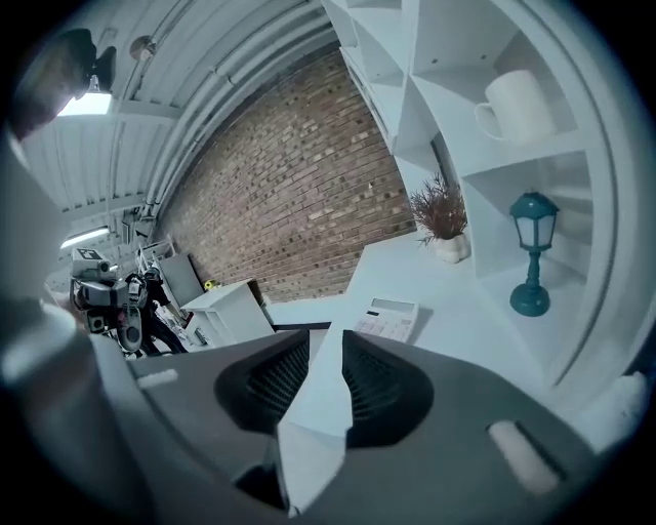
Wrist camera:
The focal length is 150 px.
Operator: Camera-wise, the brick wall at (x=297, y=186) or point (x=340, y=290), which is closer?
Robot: The brick wall at (x=297, y=186)
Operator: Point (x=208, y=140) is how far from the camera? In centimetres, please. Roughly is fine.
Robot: 134 centimetres
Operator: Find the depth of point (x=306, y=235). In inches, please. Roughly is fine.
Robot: 53 inches
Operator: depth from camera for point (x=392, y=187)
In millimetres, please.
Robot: 996 millimetres
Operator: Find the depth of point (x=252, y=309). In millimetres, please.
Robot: 1631 millimetres
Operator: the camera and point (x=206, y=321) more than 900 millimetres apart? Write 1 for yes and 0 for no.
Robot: 1
